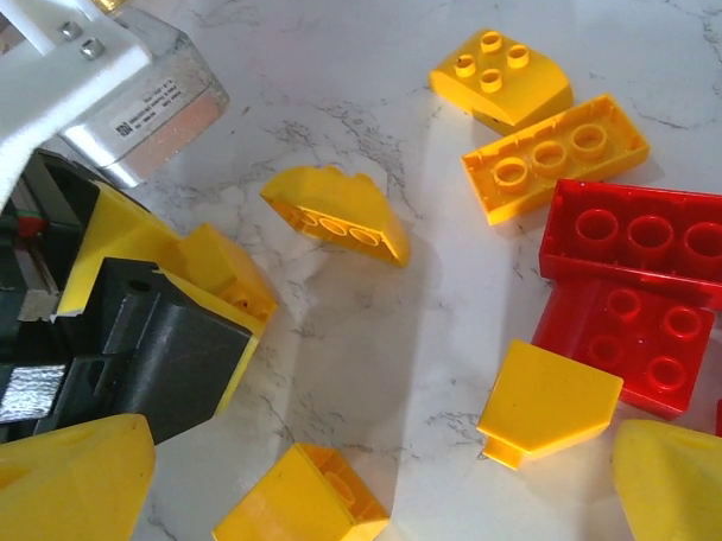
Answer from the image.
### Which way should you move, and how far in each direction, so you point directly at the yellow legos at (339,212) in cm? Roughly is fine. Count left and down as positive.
2, -1

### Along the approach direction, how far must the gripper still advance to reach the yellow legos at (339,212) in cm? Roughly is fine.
10

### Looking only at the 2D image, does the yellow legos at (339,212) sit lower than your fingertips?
no

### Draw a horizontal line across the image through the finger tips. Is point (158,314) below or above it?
above

